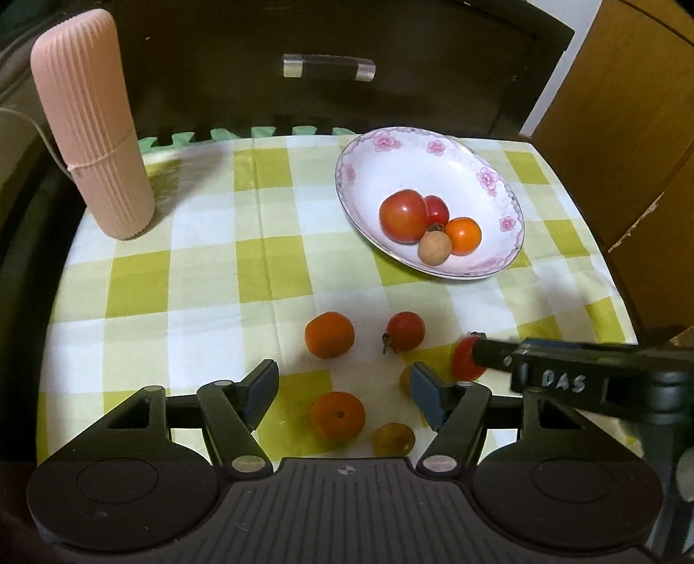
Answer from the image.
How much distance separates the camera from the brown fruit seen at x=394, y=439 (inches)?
7.2 in
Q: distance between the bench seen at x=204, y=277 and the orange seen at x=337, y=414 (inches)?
5.6 in
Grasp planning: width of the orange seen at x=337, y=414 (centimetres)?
3.4 cm
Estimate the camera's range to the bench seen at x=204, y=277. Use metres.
0.232 m
